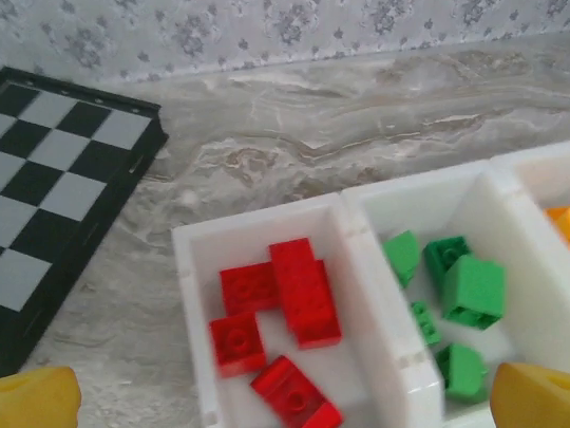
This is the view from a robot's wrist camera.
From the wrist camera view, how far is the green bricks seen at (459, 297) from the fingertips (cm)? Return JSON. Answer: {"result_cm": 22.2}
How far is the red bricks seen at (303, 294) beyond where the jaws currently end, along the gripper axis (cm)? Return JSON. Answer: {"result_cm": 17.6}
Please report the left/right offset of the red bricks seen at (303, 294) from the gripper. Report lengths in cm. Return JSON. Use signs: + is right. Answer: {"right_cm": 1.5}
